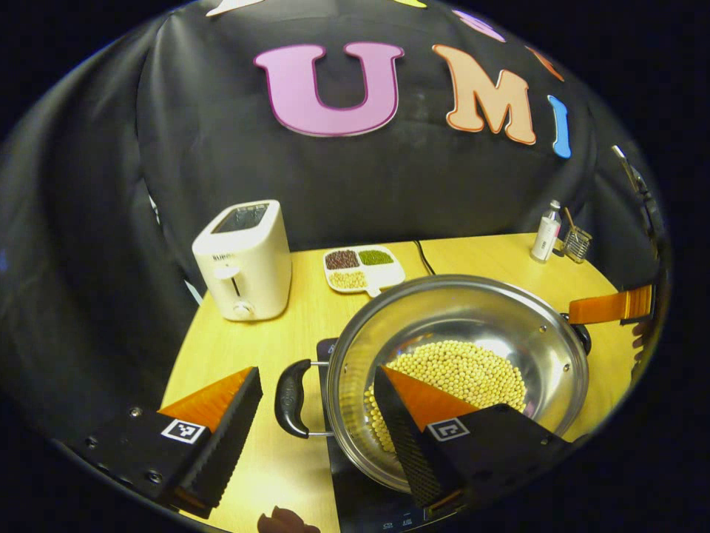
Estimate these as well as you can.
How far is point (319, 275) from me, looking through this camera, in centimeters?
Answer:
49.2 cm
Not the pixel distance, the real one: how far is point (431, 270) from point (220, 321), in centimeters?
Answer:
44.5 cm
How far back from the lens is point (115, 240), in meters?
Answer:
0.334 m
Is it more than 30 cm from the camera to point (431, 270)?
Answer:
Yes
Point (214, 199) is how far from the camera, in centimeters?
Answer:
48.2 cm
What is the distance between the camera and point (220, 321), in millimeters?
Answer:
375 mm
